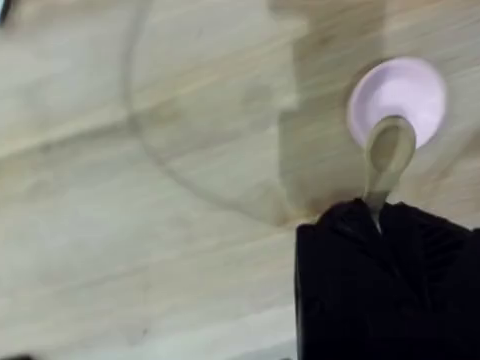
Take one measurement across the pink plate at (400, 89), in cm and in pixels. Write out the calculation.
Physical size: about 8.0 cm
Edges: (349, 101), (445, 103)
Size in pixels = sqrt((445 - 349)^2 + (103 - 101)^2) = 96 px
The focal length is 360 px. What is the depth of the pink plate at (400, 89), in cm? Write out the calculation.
Depth = focal length * physical size / size in pixels = 360 * 8.0 / 96 = 30.0 cm
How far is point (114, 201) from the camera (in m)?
0.34
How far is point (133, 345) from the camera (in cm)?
39.4
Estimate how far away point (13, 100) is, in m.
0.30
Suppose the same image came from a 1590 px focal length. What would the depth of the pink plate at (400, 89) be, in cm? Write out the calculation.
Depth = focal length * physical size / size in pixels = 1590 * 8.0 / 96 = 132.5 cm
